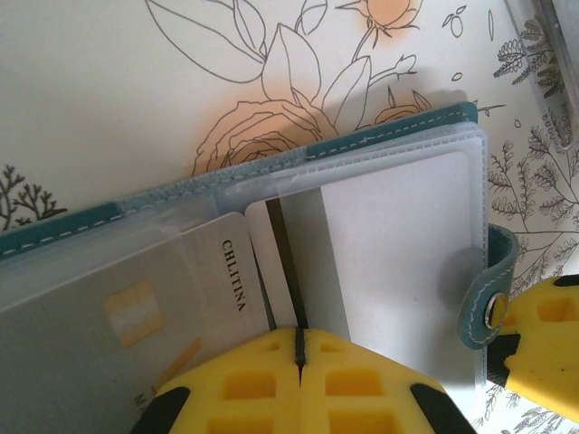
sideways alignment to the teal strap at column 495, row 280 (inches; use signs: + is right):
1.9
